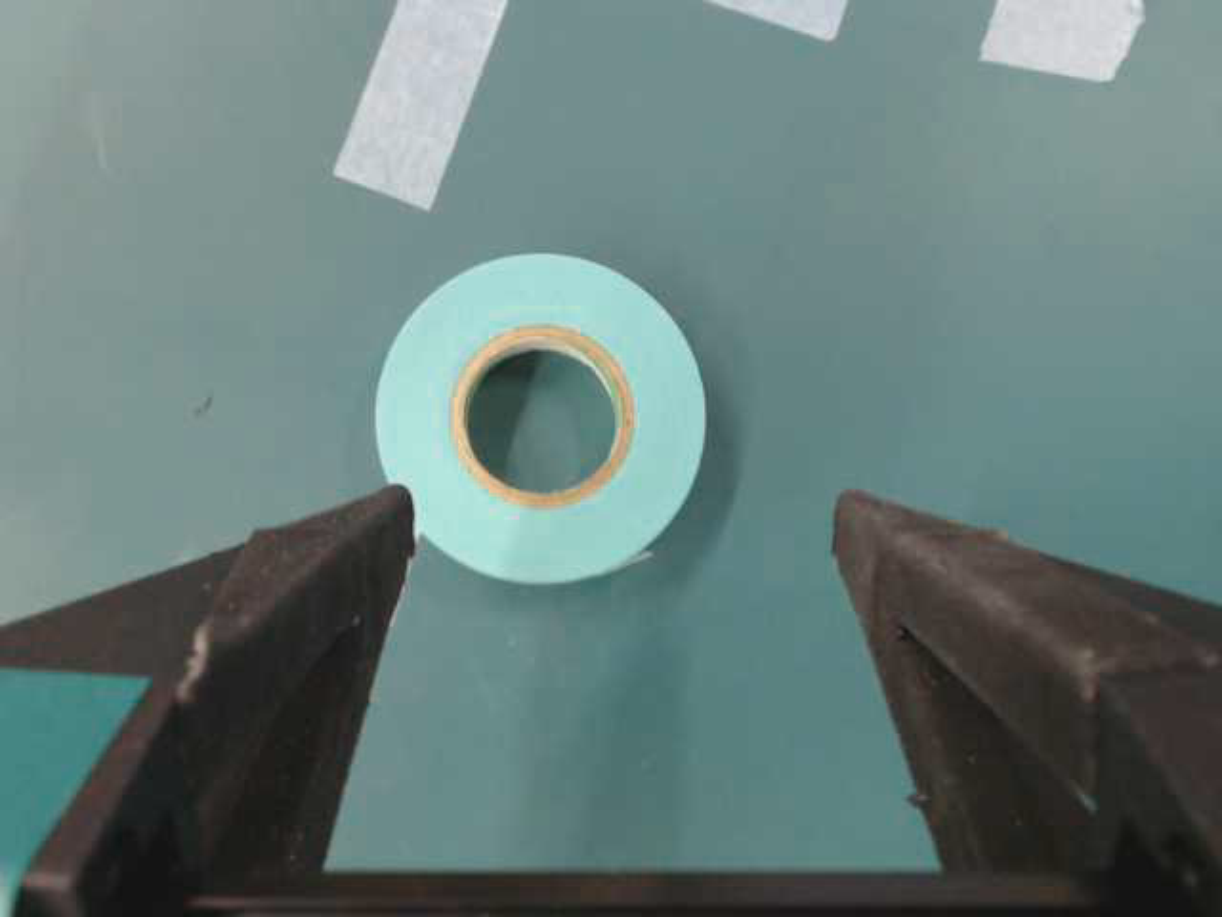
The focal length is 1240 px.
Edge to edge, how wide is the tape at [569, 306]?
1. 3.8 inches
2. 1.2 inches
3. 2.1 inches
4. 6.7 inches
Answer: 3
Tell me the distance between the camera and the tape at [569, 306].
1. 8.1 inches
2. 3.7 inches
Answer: 1
